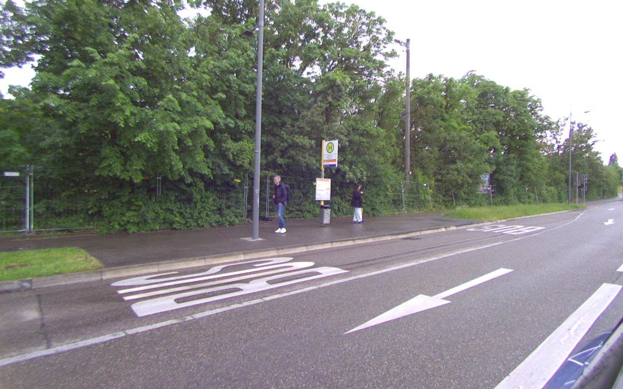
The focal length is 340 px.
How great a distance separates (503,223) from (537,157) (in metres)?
27.2

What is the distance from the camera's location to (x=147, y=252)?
762 cm

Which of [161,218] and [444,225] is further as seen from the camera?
[444,225]

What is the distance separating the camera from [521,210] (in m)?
22.1

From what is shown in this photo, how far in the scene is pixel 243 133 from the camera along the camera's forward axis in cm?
1417

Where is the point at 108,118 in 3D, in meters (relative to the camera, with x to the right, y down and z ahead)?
(-5.73, -2.06, 9.51)

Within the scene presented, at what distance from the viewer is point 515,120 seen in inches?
1336

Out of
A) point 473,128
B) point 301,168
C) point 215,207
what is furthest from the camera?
point 473,128

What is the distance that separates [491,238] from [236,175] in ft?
31.8

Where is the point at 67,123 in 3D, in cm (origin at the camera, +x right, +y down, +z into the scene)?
(-703, -195, 967)

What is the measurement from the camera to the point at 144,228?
1123 centimetres

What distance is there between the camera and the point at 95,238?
10453 mm

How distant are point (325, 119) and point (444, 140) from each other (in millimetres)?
13938

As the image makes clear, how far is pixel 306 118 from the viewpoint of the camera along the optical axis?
1569 centimetres

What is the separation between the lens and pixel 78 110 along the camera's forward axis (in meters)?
9.40

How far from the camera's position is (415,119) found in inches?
1040

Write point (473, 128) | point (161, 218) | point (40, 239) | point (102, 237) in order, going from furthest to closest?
point (473, 128) → point (161, 218) → point (102, 237) → point (40, 239)

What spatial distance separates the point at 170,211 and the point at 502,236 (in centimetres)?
1205

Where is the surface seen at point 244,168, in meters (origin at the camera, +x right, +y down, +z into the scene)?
(-2.83, -1.05, 14.36)

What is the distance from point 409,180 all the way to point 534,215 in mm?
8228

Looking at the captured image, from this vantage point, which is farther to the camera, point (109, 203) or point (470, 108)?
point (470, 108)

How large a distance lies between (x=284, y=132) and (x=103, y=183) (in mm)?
7216

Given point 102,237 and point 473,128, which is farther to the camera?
point 473,128
